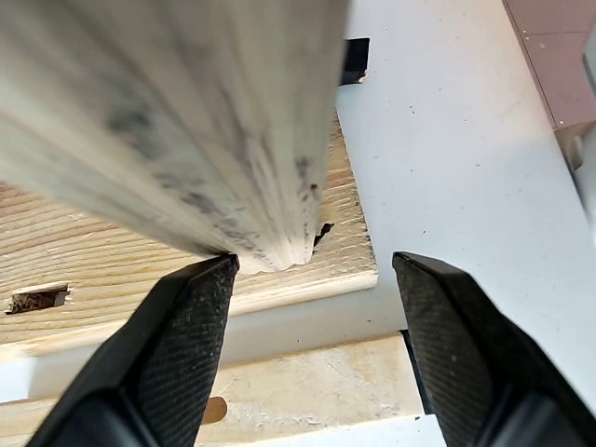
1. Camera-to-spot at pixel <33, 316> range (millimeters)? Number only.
142
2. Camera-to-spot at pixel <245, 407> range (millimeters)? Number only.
143
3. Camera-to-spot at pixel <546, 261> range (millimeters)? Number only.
159
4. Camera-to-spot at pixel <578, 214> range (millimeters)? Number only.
168
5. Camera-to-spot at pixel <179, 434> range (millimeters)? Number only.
62
